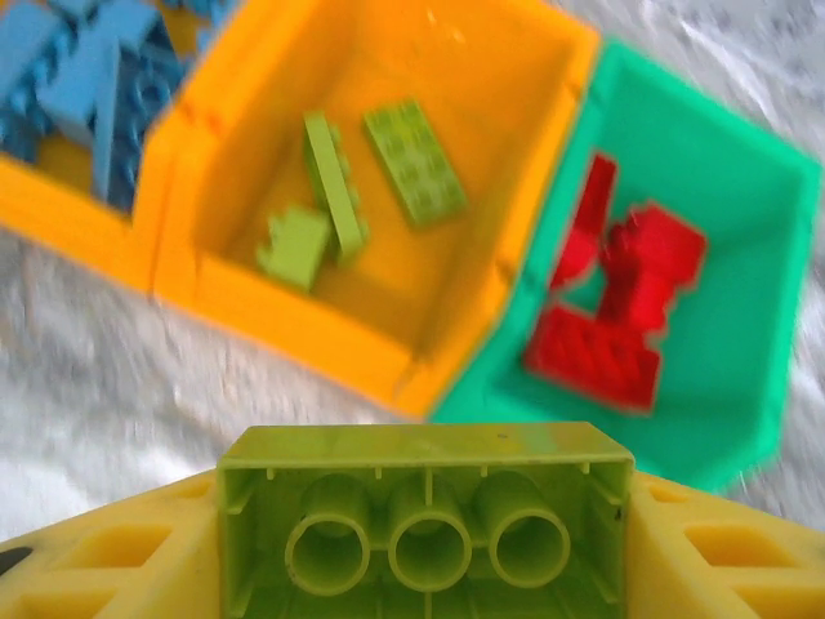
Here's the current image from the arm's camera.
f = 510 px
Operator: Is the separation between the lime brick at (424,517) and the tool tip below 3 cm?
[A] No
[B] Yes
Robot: B
